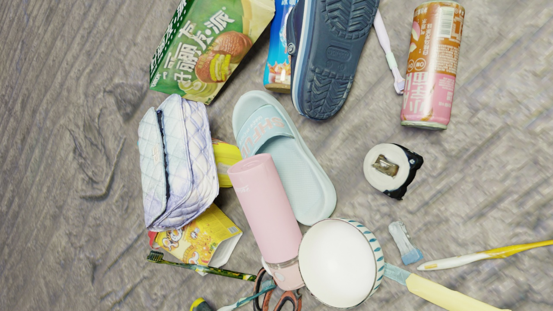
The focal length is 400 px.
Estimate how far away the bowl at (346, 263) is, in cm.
53.7
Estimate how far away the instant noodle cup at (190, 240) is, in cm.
69.0
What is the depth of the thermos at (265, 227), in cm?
57.5
